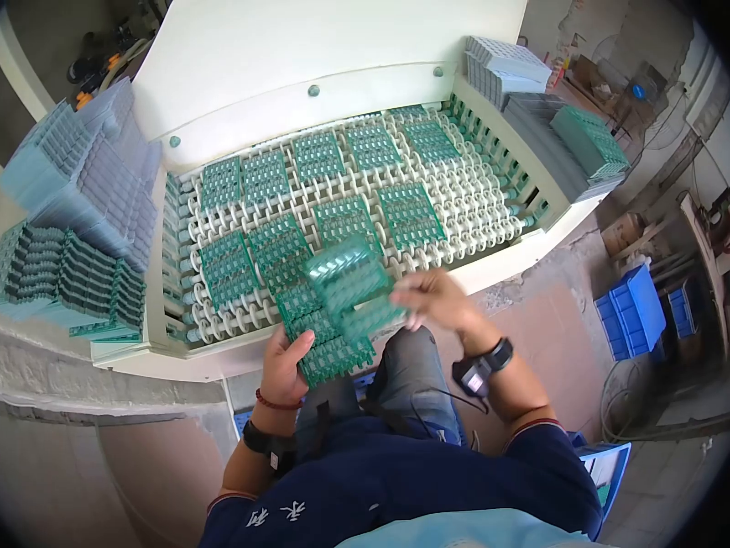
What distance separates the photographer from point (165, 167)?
0.457m

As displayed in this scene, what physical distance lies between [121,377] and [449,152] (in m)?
1.037

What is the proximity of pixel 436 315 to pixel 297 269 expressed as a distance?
22.3 cm

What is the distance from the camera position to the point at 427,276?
35.1 centimetres

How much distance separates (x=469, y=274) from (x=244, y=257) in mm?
651

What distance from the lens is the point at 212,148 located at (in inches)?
19.27

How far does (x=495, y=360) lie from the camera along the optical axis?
32.9cm

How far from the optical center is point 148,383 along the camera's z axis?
648 millimetres

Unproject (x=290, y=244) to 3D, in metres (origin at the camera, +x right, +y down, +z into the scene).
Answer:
(-0.122, -0.049, 0.447)

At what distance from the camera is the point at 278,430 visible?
328 mm

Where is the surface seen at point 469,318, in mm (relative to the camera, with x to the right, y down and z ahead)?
(130, 55, 328)

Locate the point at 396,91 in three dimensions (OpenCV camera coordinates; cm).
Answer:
(8.0, -41.3, 53.8)

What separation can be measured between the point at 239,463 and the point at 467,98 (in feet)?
2.724

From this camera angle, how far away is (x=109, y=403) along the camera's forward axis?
43.6 centimetres

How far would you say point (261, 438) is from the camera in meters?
0.310

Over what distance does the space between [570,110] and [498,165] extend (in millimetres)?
235

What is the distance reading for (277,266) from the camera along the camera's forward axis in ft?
1.419

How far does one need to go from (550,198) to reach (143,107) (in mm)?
798
